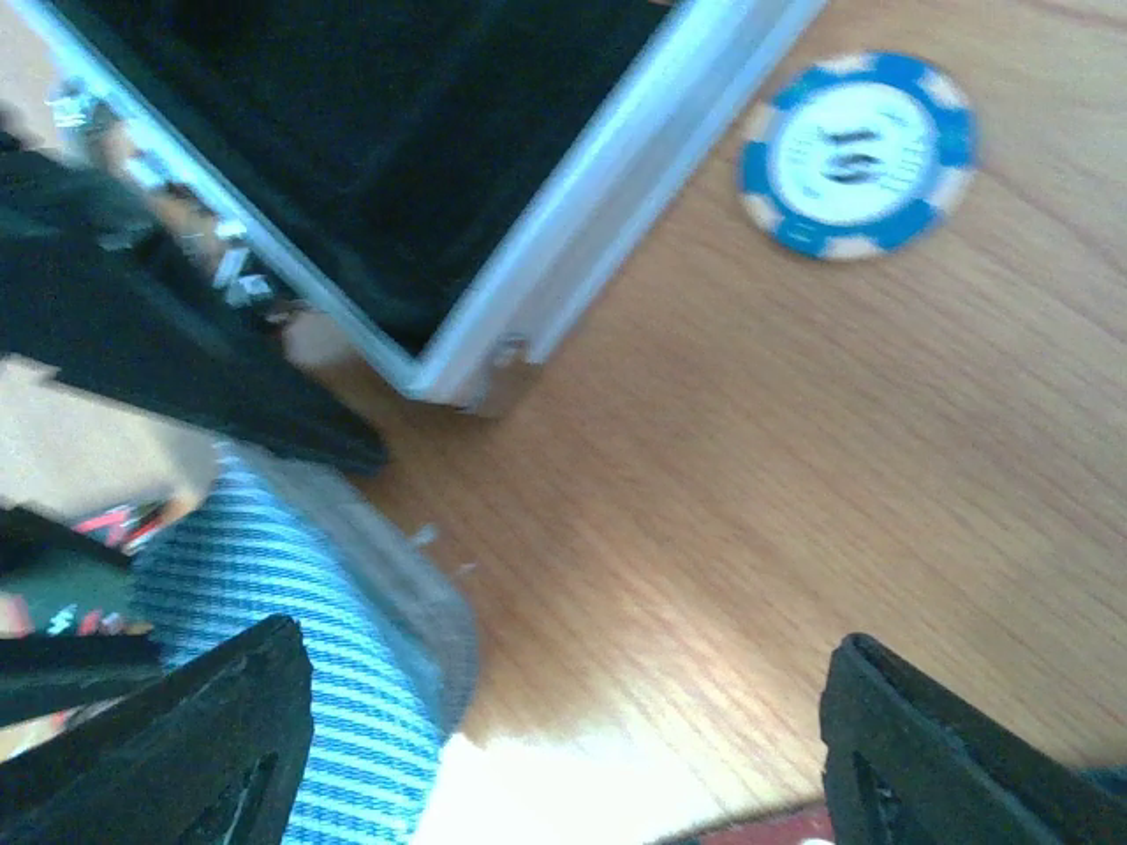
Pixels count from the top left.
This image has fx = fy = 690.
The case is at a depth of 152 millimeters.
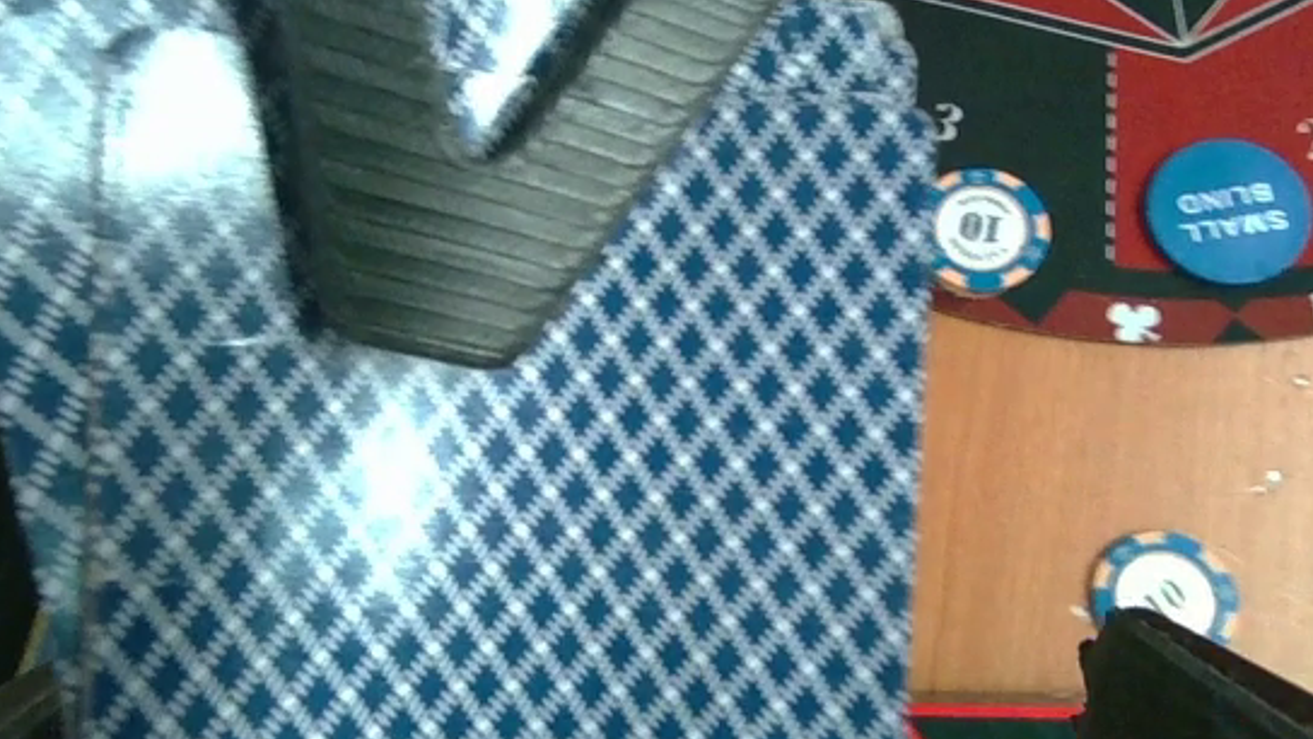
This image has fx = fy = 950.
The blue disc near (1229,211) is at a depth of 298 millimeters.
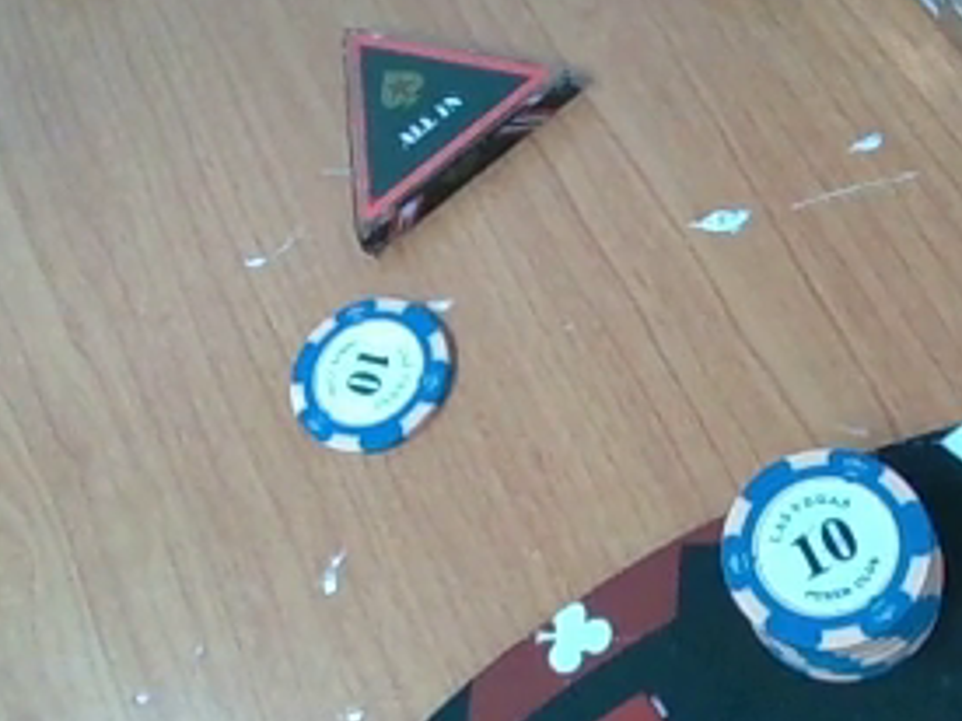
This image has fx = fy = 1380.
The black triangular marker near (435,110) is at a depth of 344 millimeters.
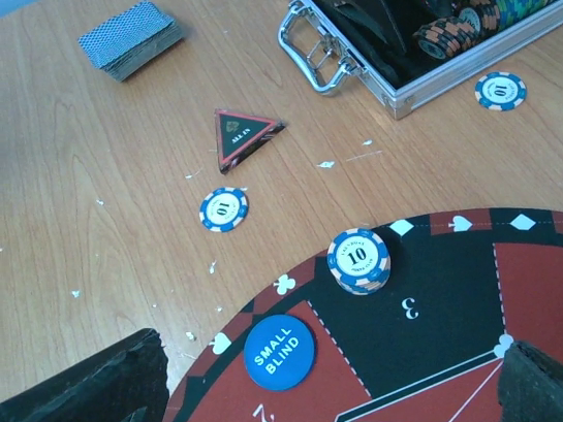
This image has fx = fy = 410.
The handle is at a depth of 376 millimeters.
